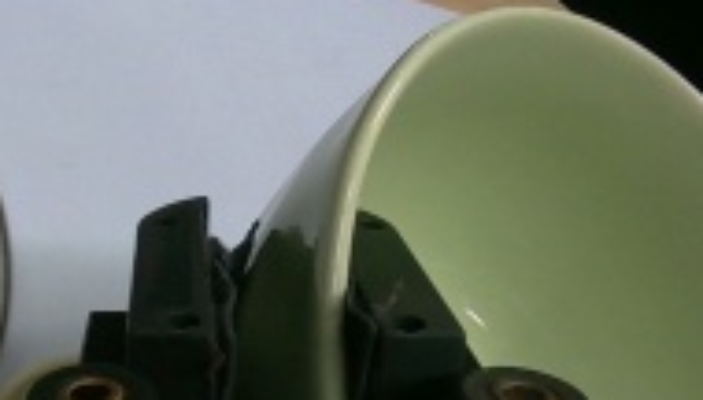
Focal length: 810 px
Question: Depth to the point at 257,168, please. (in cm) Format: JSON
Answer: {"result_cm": 31.1}

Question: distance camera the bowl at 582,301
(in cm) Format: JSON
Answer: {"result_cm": 20.3}

